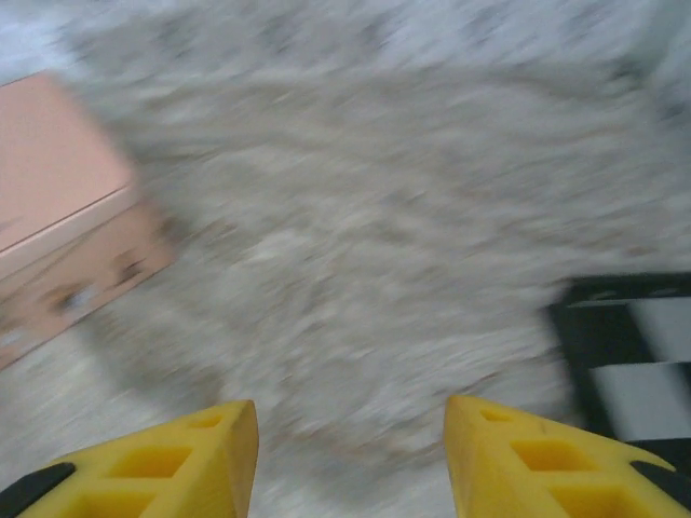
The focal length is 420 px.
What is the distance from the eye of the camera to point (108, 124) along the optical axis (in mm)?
425

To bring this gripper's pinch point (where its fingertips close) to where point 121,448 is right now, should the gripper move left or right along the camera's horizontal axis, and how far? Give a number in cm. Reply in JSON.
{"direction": "left", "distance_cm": 3.9}

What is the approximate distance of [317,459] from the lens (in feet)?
0.809

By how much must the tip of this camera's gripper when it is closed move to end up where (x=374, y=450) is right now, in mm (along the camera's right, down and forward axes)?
(15, 78, 154)

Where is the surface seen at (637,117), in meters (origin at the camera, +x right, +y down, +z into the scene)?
(0.284, -0.138, 0.408)

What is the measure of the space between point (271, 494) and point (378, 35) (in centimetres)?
43.0

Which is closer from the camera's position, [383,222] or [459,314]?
[459,314]

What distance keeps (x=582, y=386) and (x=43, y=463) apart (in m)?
0.325

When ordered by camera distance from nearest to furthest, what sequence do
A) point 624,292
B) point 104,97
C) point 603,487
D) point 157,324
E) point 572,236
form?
point 603,487
point 624,292
point 157,324
point 572,236
point 104,97

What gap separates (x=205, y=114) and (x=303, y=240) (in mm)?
195

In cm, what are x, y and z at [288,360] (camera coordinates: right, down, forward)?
(-3.9, 6.8, 28.1)

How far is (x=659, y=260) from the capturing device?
1.031 ft

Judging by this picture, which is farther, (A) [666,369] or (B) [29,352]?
(B) [29,352]

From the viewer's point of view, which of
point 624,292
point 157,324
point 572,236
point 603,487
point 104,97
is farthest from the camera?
point 104,97

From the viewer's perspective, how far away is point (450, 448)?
0.090m

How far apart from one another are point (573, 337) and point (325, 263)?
178 mm

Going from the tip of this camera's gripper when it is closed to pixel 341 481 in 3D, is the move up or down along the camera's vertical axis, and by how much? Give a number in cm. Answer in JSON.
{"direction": "down", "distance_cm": 9.2}

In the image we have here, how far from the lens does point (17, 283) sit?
0.244 m

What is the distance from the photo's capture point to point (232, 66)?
46.3cm

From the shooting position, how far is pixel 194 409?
10.43 inches

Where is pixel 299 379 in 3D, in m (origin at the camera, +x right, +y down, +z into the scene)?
(-0.031, 0.079, 0.274)

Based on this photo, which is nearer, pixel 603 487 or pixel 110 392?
pixel 603 487

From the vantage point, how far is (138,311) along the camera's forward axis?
0.306 metres

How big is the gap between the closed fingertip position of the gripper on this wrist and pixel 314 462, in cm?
17.5

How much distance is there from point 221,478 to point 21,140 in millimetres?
303

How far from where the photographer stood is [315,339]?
29.1 cm

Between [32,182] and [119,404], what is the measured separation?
5.80 inches
